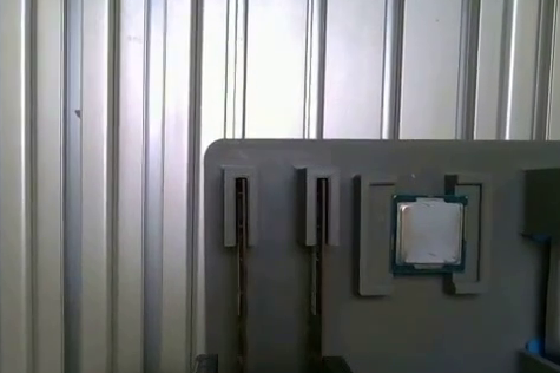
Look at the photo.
1. How far should the jaws open to grab the small square silver processor located at (429,221), in cm? No need to be exact.
~3cm
2. The small square silver processor located at (429,221) is how far from the camera, in cm? No need to be exact.
~22cm
